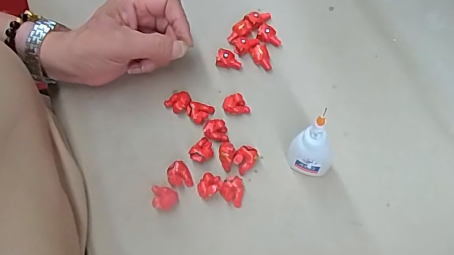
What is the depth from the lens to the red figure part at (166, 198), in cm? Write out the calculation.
Edges: (152, 199), (178, 199)
Actual size across the line of sight ≈ 2.2 cm
Size in the image = 178 - 152 = 26 px
Focal length ≈ 400 px
Distance from the camera = focal length × actual size / size in the image = 400 × 2.2 / 26 = 33.8 cm
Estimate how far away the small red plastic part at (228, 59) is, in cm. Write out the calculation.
Edges: (215, 63), (241, 63)
Actual size across the line of sight ≈ 2.5 cm
Size in the image = 241 - 215 = 26 px
Distance from the camera = focal length × actual size / size in the image = 400 × 2.5 / 26 = 38.5 cm
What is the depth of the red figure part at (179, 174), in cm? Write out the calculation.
Edges: (179, 160), (179, 187)
Actual size across the line of sight ≈ 2.4 cm
Size in the image = 187 - 160 = 27 px
Distance from the camera = focal length × actual size / size in the image = 400 × 2.4 / 27 = 35.6 cm
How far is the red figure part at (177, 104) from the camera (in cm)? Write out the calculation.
Edges: (163, 102), (191, 102)
Actual size across the line of sight ≈ 2.5 cm
Size in the image = 191 - 163 = 28 px
Distance from the camera = focal length × actual size / size in the image = 400 × 2.5 / 28 = 35.7 cm
